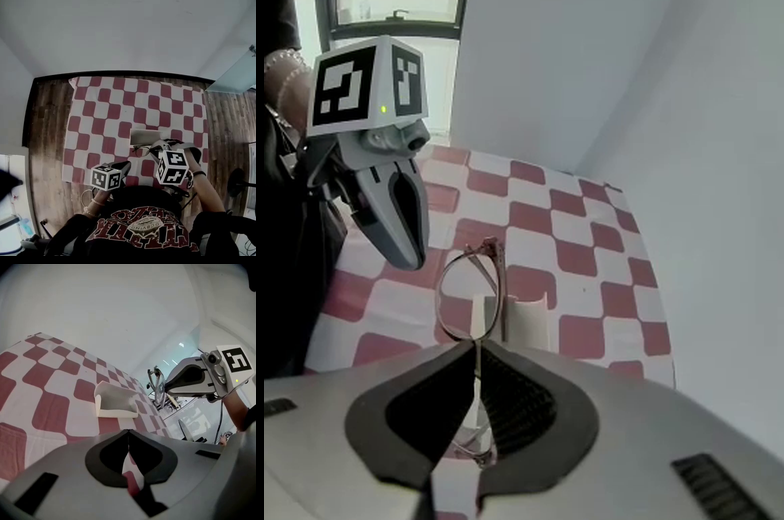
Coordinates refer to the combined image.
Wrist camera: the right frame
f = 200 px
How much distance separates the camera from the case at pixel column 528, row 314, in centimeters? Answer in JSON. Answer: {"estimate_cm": 29}
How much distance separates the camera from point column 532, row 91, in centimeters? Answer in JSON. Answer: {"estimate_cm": 98}
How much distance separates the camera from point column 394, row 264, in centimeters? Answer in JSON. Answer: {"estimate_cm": 17}
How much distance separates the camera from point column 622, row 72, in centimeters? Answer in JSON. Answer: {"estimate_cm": 92}
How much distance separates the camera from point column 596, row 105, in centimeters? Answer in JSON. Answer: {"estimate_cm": 112}
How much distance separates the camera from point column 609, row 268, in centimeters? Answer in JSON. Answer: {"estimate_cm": 40}
